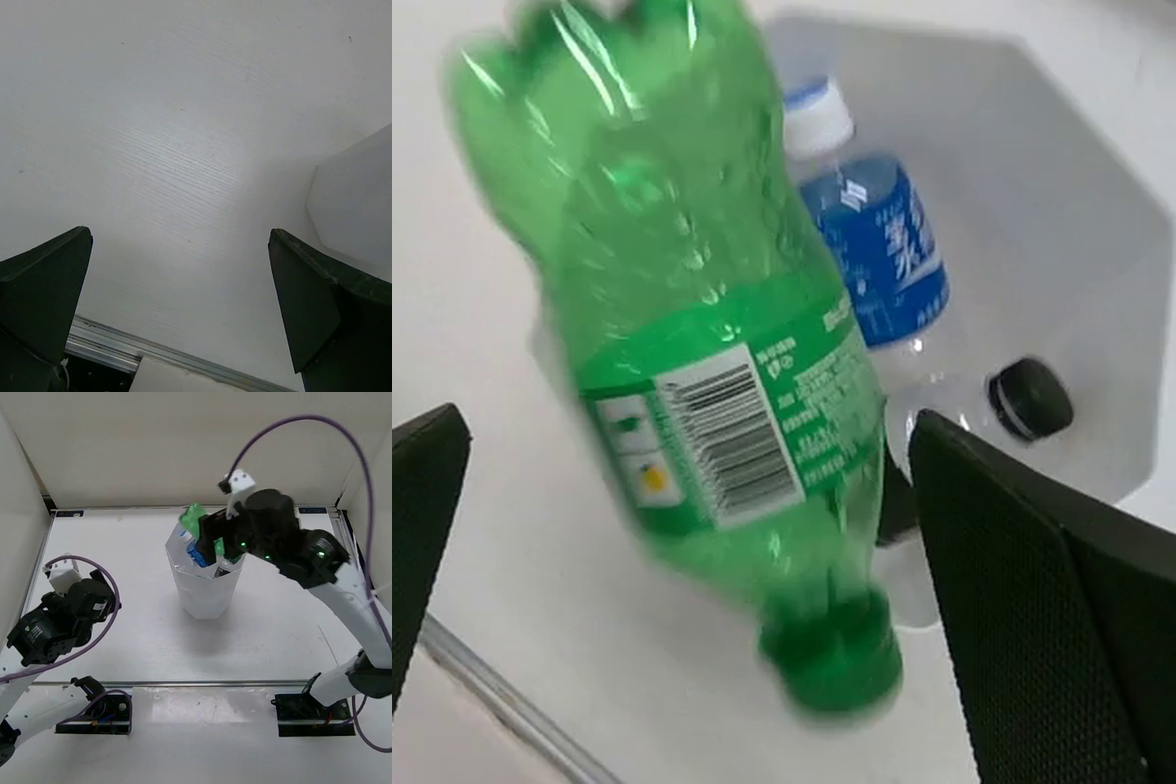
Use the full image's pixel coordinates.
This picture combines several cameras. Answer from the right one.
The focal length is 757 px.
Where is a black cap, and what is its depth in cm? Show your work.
Pixel: (1028, 399)
Endpoints: (1011, 364), (1048, 436)
Size in the image = sqrt((1048 - 1011)^2 + (436 - 364)^2) = 81 px
Actual size ≈ 3.2 cm
Distance from the camera = focal length * actual size / size in the image = 757 * 3.2 / 81 = 29.9 cm
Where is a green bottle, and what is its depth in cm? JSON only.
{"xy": [679, 345], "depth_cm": 17.3}
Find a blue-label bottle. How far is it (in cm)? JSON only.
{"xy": [872, 239], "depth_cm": 31.9}
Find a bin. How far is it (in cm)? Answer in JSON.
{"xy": [1084, 230], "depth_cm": 27.5}
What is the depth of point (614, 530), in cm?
52.8
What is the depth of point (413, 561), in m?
0.12
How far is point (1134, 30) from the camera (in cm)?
57.3
